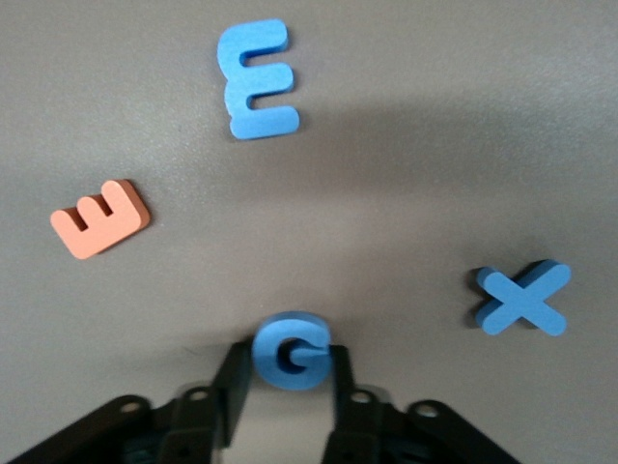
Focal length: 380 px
Q1. What's the distance between the surface at (x=469, y=243) and the surface at (x=255, y=59)?
A1. Straight line: 10.5 centimetres.

Q2. Which is the more faraway one, the surface at (x=469, y=243) or the surface at (x=149, y=404)?
A2. Looks like the surface at (x=469, y=243).

Q3. Tell me how far into the scene the surface at (x=65, y=318) sits, measured from the camera.
A3. The depth is 15.4 centimetres.

Q4. distance camera the surface at (x=255, y=59)
A4. It's about 13.1 centimetres away.

Q5. Between the surface at (x=149, y=404) and the surface at (x=140, y=402), what's the distance?
A5. 0.3 centimetres

Q6. Find the distance between the surface at (x=140, y=402) and the camera.
A6. Depth: 11.6 centimetres.

Q7. depth from camera for the surface at (x=63, y=98)
A7. The depth is 13.4 centimetres.

Q8. camera to the surface at (x=474, y=197) distance pls
A8. 14.1 centimetres or so.

